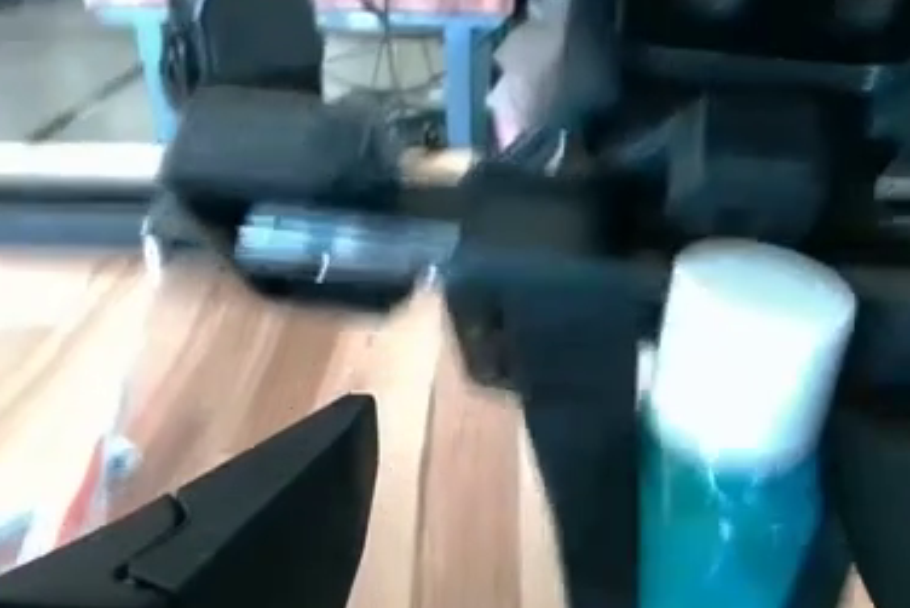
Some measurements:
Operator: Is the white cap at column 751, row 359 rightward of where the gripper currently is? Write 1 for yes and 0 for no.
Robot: 1
